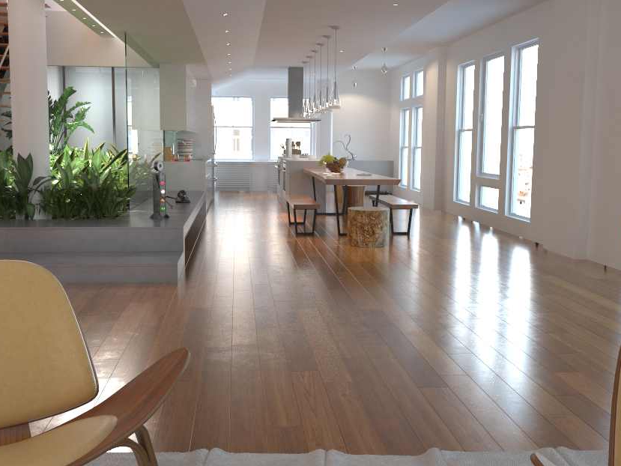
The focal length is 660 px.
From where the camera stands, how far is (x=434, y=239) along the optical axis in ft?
25.7

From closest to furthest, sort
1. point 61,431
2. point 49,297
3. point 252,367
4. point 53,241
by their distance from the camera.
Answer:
point 61,431
point 49,297
point 252,367
point 53,241

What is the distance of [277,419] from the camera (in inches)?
107

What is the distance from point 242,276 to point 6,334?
11.6ft

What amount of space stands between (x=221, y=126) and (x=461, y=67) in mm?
6484

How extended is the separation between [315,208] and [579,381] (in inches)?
195

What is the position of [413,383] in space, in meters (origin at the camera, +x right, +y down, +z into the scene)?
(0.48, 0.71, 3.14)

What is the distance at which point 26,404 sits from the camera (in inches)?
78.3

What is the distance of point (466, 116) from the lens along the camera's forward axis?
33.8ft

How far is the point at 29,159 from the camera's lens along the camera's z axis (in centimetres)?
616

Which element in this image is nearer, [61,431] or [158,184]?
[61,431]

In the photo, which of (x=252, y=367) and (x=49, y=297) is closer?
(x=49, y=297)

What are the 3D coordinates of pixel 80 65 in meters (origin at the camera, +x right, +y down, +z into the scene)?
(-3.57, -2.60, 10.22)

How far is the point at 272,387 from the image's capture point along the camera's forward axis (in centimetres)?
307

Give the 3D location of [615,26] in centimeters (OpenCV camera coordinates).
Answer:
(277, -188, 602)

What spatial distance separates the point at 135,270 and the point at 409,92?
9.16 metres

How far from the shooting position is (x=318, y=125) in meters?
15.2

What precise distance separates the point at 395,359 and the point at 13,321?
2.00 m

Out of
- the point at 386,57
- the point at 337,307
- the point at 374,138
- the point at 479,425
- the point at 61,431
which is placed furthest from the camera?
the point at 374,138

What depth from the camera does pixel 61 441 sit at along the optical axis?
171 cm

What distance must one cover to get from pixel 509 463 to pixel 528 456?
0.32 ft

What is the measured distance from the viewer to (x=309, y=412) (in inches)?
110

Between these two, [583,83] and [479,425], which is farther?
[583,83]
